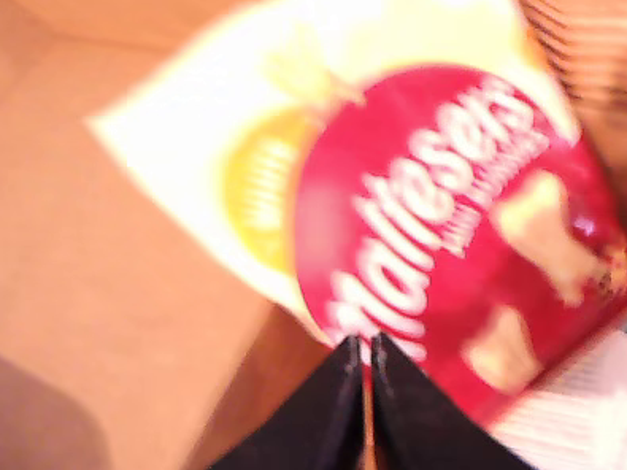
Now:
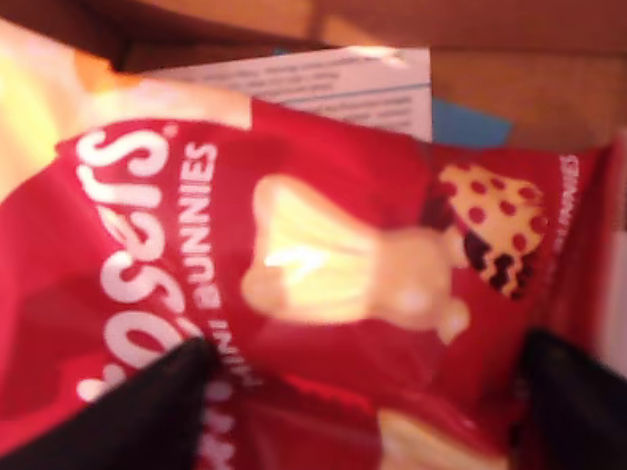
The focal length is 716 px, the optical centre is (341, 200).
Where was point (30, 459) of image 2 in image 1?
on the gripper
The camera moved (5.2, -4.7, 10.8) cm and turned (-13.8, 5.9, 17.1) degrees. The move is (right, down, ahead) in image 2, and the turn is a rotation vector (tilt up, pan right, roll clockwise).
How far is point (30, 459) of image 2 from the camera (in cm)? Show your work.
Match in image 1: it moves with the camera, so can't triangulate
Depth ≈ 8.9 cm
